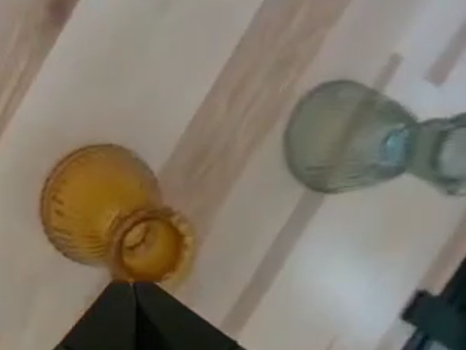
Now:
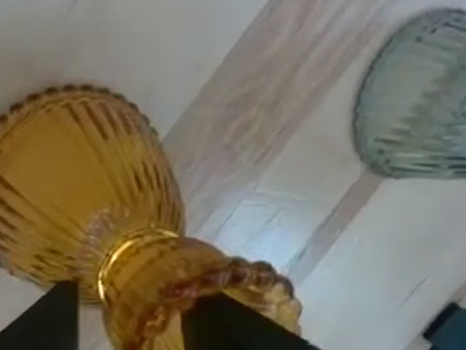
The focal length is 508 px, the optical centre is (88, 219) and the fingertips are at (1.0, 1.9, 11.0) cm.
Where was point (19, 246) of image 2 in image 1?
[70, 235]
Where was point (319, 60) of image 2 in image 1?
[250, 123]
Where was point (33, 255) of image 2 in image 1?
[77, 239]
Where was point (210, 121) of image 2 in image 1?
[183, 167]
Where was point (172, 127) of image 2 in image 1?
[160, 171]
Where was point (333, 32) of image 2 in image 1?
[255, 107]
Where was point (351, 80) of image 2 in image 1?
[278, 132]
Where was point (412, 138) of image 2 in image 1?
[337, 164]
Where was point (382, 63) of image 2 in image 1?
[297, 119]
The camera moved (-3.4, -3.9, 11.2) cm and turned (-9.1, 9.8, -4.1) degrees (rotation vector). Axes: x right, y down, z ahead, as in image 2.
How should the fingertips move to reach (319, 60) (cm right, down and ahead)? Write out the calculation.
Same point in image 1: (250, 123)
Lens distortion: small
Corrected for the turn = (250, 123) rotated by (9.1, -9.8, 4.1) degrees = (172, 51)
Disparity in x = 172 − 319 = -147 px
Pixels from centre = 172 − 88 = 84 px
Depth = (focal length × move right − pixels from centre × move ahead) ÷ disparity = (508 × (-3.4) − 84 × 11.2) ÷ (-147) = (-1727.2 − 940.8) ÷ (-147) = -2668 ÷ (-147) = 18.1 cm
Right of the camera ≈ 8.4 cm
Down from the camera ≈ -5.8 cm
Offset = (right, down, depth) − fingertips = (8.4, -5.8, 18.1) − (1.0, 1.9, 11.0) = (7.4, -7.7, 7.1) cm
Would closing now pinch that exact spot? no
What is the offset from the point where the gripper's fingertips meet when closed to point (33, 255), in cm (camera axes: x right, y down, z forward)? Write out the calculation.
Same point in image 1: (77, 239)
Lens distortion: small
Corrected for the turn = (77, 239) rotated by (9.1, -9.8, 4.1) degrees = (-10, 153)
Disparity in y = 153 − 255 = -102 px
Pixels from centre = 153 − 219 = -66 px
Depth = (focal length × move down − pixels from centre × move ahead) ÷ disparity = (508 × (-3.9) − (-66) × 11.2) ÷ (-102) = (-1981.2 − (-739.2)) ÷ (-102) = -1242 ÷ (-102) = 12.2 cm
Right of the camera = (x − centre x) × depth ÷ focal length = (33 − 88) × 12.2 ÷ 508 = -1.3 cm
Down from the camera = (y − centre y) × depth ÷ focal length = (255 − 219) × 12.2 ÷ 508 = 0.9 cm
Offset = (right, down, depth) − fingertips = (-1.3, 0.9, 12.2) − (1.0, 1.9, 11.0) = (-2.3, -1.0, 1.2) cm
Would closing now pinch that exact spot? no
